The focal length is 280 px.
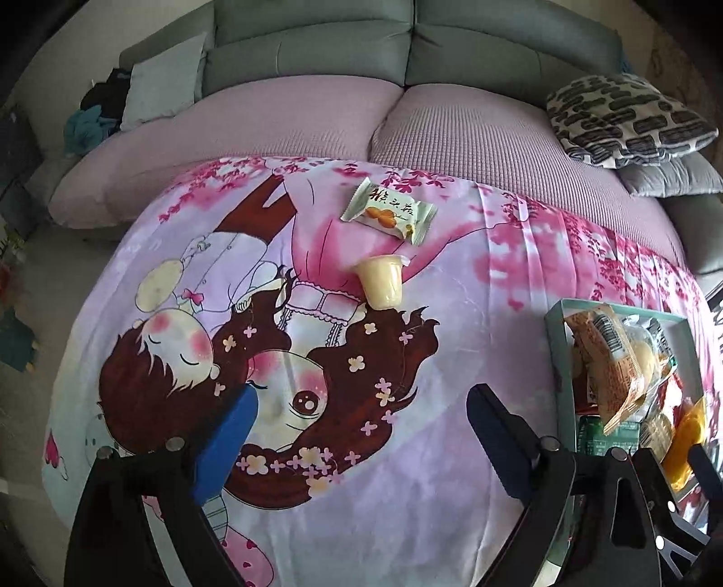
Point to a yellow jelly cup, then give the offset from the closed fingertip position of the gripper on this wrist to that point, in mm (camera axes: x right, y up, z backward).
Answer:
(382, 281), offset (17, 56, -76)

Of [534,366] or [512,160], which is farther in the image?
[512,160]

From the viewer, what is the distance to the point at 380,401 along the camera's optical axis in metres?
0.187

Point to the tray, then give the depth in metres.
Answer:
[554, 337], 0.191 metres

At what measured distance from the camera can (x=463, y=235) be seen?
257mm

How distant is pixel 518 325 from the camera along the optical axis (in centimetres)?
21.0

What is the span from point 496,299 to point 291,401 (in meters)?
0.187

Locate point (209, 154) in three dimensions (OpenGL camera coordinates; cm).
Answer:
(-27.7, 28.8, -39.8)

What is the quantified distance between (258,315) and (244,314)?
1.3 cm

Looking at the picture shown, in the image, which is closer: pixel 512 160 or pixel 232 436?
pixel 232 436

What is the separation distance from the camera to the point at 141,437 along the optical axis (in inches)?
6.37

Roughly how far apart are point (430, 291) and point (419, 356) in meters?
0.059

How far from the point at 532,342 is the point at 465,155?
0.954ft

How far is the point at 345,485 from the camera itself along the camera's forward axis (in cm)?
15.9

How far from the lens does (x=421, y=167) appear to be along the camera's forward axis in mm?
347

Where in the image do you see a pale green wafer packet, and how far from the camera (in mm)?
(388, 209), 252 mm

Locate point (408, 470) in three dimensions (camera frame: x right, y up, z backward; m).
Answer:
(0.033, -0.107, -0.163)

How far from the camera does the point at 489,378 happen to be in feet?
0.625

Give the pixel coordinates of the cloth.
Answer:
(452, 451)

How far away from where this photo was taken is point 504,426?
0.078 metres
